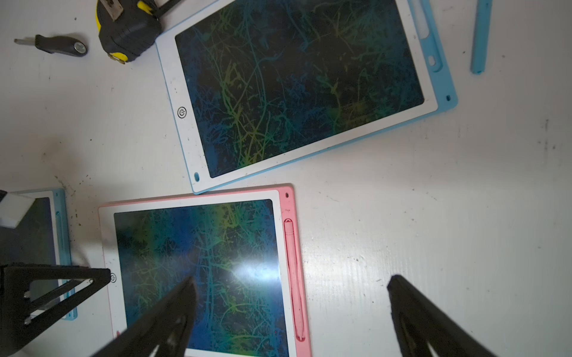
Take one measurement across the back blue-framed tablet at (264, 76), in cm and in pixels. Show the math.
Physical span ≈ 26.6 cm
Edges: (172, 109), (414, 24)
Span in the image = √((414 − 172)² + (109 − 24)²) = 256 px
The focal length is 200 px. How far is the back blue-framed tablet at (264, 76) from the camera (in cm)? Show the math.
Depth = focal length × physical span / span in the image = 200 × 26.6 / 256 = 20.8 cm
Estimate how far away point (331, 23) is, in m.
0.196
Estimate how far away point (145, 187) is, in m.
0.256
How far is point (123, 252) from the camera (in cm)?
26.5
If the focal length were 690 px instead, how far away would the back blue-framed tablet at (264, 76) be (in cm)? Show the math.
Depth = focal length × physical span / span in the image = 690 × 26.6 / 256 = 71.7 cm
